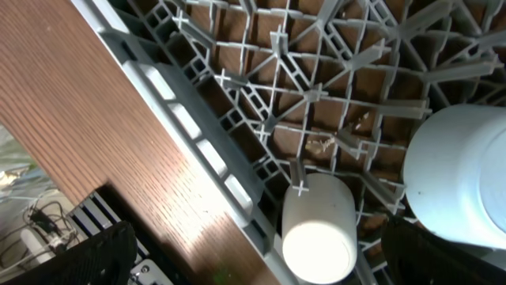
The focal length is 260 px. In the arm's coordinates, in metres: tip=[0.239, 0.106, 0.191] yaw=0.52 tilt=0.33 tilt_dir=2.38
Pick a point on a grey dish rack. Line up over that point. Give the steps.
Grey dish rack: pixel (139, 31)
Spot straight below the gripper: (271, 149)
Offset right in the image ≈ -0.135 m
Offset up in the image ≈ 0.121 m
Image right, in the arm's axes = (cos(yaw), sin(yaw)) = (cos(0.52), sin(0.52)) = (0.868, 0.497)
Image up, in the arm's axes = (-sin(yaw), cos(yaw)) = (-0.497, 0.868)
Move = offset right × image right + offset up × image up = -0.135 × (0.868, 0.497) + 0.121 × (-0.497, 0.868) = (-0.177, 0.038) m
Goal = tip + move = (0.239, 0.106) + (-0.177, 0.038) = (0.062, 0.144) m
Length of the move = √((-0.177)² + 0.038²) = 0.181 m
Lined up before moving (within 0.02 m)? 0.181 ≥ 0.02, so no
